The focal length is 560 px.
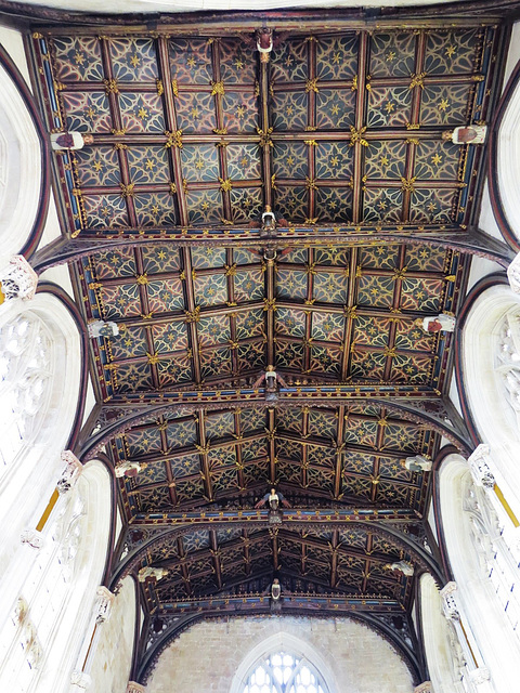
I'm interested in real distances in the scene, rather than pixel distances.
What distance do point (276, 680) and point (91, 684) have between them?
622 centimetres

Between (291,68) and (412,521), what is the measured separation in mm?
11496

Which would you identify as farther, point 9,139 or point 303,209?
point 303,209

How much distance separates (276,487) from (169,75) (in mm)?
11697

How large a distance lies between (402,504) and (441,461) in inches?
95.2

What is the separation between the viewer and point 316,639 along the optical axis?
56.9 feet

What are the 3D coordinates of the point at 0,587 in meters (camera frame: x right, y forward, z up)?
(-4.07, 8.87, -3.78)

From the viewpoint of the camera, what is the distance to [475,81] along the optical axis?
1029 centimetres

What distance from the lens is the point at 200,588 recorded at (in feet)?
59.9

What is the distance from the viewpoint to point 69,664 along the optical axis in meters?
11.6

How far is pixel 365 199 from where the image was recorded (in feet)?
39.5

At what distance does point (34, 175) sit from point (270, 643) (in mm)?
14833

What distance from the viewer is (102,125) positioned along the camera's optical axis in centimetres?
1082

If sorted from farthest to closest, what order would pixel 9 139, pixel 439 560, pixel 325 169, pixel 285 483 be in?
pixel 285 483, pixel 439 560, pixel 325 169, pixel 9 139

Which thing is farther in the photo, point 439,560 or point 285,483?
point 285,483

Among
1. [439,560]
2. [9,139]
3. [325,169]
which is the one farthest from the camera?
[439,560]

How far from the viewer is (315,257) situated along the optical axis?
42.4 ft

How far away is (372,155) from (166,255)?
190 inches

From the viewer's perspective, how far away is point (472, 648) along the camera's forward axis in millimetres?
11891

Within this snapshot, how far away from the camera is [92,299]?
1248 cm

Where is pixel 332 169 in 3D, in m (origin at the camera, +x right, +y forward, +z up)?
(1.51, 11.84, 3.71)

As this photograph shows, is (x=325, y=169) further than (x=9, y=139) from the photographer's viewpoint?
Yes

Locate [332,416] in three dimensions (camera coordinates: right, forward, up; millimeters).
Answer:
(1903, 14922, -1845)
